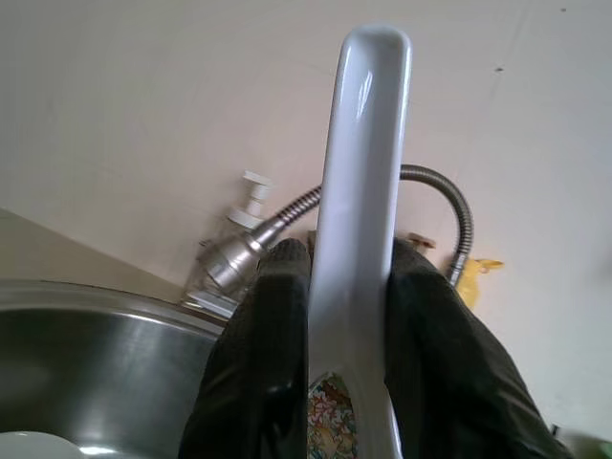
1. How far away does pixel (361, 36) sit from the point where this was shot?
About 9.4 cm
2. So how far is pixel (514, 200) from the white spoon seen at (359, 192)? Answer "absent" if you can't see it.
About 49.3 cm
